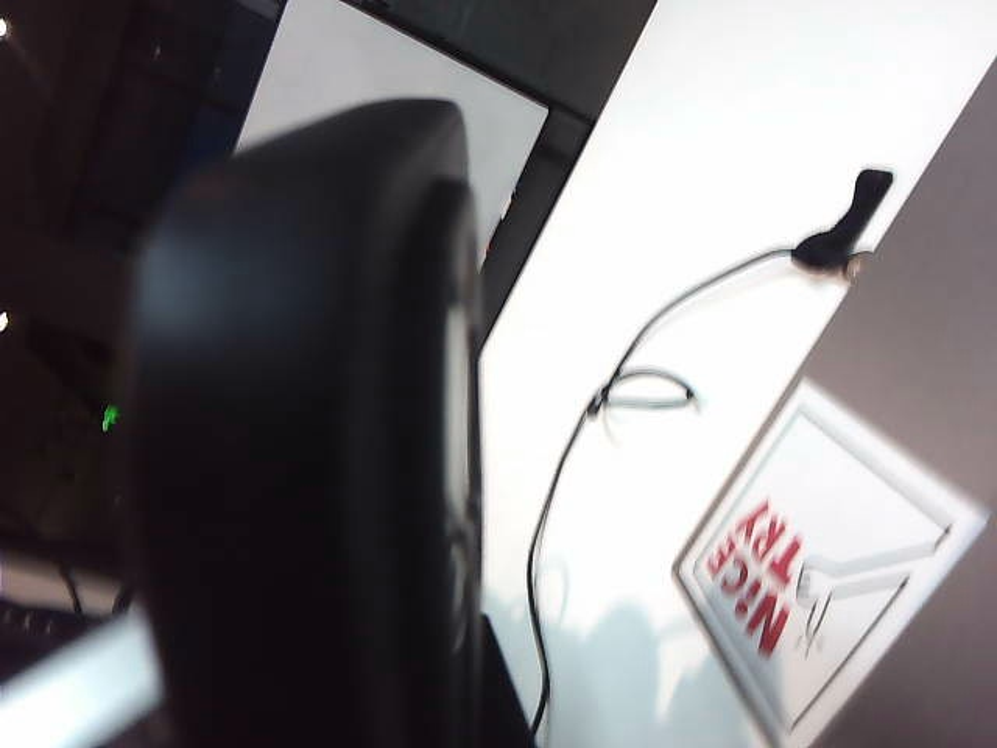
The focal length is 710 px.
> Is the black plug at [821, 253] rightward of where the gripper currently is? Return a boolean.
True
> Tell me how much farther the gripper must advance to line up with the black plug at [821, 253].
220 millimetres
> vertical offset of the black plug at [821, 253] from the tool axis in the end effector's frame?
31 millimetres down
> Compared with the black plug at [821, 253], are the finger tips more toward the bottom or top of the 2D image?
Bottom
